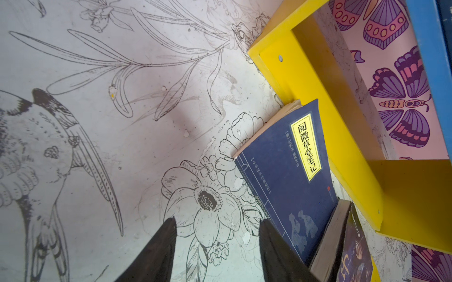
In a straight line, is the navy book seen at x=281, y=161 within 14 in of where the gripper's fingertips are?
=> Yep
In the frame, is the yellow label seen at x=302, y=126 left or right of the gripper jaws?
=> Right
